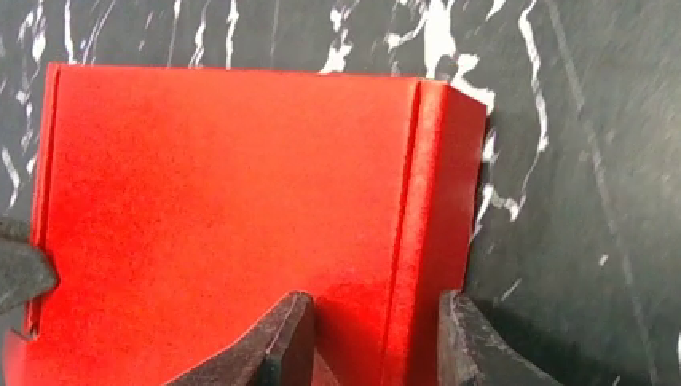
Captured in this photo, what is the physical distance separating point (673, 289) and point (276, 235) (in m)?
0.086

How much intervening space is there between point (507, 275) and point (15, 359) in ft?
0.488

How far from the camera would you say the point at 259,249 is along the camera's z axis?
16.0 centimetres

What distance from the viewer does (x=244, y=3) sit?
0.206 m

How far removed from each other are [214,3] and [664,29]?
129mm

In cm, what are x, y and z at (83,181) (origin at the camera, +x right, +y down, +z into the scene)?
(-7.0, -0.3, 19.7)

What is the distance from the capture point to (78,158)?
0.653 feet

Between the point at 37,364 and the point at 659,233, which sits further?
the point at 37,364

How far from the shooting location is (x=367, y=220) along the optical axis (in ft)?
0.474

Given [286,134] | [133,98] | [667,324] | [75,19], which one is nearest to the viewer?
[667,324]

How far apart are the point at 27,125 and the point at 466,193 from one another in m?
0.177

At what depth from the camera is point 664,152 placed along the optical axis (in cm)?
13.7

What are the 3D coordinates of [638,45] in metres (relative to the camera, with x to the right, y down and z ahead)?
(0.063, -0.031, 0.142)

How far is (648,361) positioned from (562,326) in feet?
0.063

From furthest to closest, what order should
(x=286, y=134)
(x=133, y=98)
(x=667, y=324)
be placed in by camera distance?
1. (x=133, y=98)
2. (x=286, y=134)
3. (x=667, y=324)

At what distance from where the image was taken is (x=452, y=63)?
0.166 metres

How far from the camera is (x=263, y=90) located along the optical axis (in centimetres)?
16.3

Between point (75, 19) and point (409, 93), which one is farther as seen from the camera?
point (75, 19)

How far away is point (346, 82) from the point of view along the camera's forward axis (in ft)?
0.491

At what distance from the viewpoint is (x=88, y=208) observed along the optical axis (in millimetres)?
195

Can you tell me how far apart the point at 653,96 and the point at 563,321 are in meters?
0.051

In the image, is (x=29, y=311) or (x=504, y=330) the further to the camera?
(x=29, y=311)

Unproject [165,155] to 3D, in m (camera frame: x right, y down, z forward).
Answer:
(-0.043, -0.009, 0.180)
